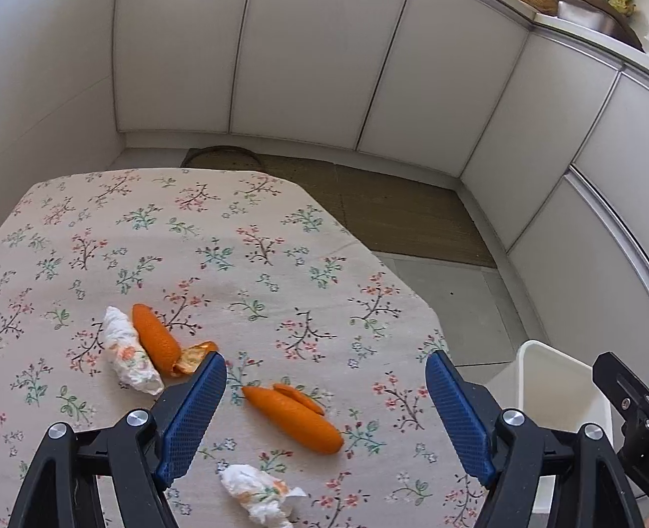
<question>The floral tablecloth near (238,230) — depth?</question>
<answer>About 13.1 in from the camera.</answer>
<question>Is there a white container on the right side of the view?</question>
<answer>Yes, there is.</answer>
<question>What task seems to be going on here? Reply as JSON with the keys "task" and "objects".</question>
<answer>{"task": "clearing scraps off a table, perhaps into a bin", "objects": ["orange food-like pieces", "crumpled white wads", "white bin"]}</answer>
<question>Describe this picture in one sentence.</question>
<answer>A gripper with blue pads reaches over a table with a flowered cloth, on which lie orange, carrot-like pieces and crumpled white wads, with pale cabinets behind.</answer>
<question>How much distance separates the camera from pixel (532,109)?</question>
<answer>Roughly 24.9 in.</answer>
